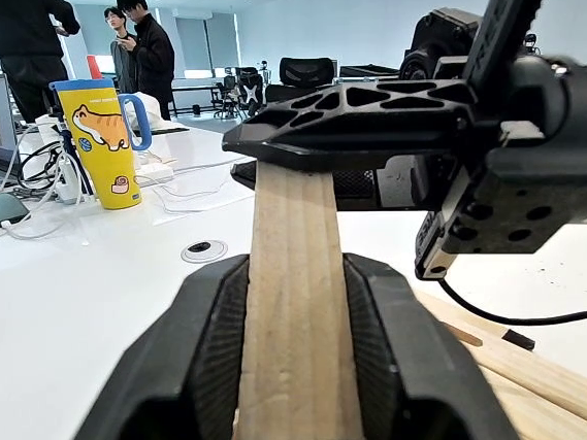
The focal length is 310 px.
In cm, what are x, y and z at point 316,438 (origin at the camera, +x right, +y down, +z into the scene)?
(0.5, 4.9, 6.7)

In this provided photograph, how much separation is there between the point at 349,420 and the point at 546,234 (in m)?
0.103

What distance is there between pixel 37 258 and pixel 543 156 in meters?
0.526

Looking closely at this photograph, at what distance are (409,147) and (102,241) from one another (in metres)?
0.466

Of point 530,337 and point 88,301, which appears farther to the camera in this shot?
point 88,301

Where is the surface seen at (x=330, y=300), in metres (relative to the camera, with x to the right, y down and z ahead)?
(0.010, 0.023, 0.086)

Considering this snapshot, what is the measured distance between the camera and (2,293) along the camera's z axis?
1.116 feet

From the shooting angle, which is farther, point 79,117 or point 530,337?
point 79,117

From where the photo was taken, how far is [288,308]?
0.278 ft

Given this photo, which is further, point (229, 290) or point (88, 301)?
point (88, 301)

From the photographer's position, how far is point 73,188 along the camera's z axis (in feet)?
1.948

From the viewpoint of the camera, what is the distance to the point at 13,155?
73.9cm

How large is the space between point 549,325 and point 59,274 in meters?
0.510

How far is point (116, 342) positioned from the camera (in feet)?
0.863

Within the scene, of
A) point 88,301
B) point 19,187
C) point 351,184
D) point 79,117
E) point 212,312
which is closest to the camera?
point 212,312

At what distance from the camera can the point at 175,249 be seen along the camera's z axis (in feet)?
1.355

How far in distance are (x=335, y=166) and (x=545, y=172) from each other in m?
0.068

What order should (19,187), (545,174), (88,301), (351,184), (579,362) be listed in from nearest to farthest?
(545,174) → (351,184) → (579,362) → (88,301) → (19,187)

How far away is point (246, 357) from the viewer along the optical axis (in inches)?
3.04

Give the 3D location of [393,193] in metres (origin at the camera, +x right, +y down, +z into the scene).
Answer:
(0.049, -0.013, 0.153)

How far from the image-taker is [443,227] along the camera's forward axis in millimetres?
127

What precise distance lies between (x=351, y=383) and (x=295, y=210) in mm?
54

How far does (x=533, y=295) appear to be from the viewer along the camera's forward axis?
296mm
